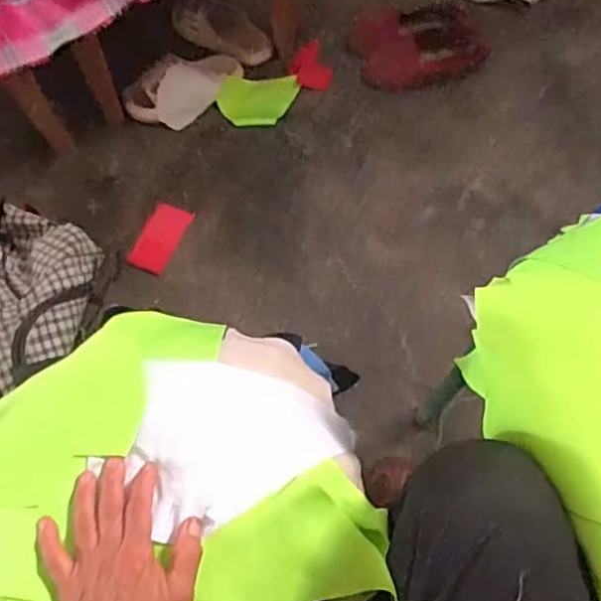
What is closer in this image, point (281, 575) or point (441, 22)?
point (281, 575)

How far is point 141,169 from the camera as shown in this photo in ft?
3.593

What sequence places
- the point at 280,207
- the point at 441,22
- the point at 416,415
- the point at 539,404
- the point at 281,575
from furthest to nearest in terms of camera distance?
the point at 441,22 > the point at 280,207 > the point at 416,415 > the point at 281,575 > the point at 539,404

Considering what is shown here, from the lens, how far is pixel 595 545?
15.96 inches

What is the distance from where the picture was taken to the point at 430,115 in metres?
1.137

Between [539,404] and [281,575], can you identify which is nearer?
[539,404]

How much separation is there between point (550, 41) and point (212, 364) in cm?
99.3

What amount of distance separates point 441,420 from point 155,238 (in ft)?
1.772

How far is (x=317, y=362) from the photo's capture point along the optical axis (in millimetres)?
678

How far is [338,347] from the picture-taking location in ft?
3.230

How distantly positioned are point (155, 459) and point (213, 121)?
2.518 feet

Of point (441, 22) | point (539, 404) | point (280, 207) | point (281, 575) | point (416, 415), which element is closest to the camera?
point (539, 404)

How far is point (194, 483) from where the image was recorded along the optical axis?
1.720 feet

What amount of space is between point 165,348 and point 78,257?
476mm

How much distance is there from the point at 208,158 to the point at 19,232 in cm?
33.6

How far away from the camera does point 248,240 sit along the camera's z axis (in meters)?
1.057

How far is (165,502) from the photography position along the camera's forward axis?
20.21 inches

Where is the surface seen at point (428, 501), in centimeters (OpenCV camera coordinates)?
(9.5, 14.8, 46.1)

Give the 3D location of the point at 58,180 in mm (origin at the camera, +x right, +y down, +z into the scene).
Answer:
(-421, -208, 1109)

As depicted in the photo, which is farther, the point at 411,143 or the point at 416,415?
the point at 411,143

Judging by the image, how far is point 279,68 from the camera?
47.26 inches

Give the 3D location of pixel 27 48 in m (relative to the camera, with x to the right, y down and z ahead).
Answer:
(-0.363, -0.335, 0.853)

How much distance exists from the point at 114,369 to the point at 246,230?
54.1 centimetres
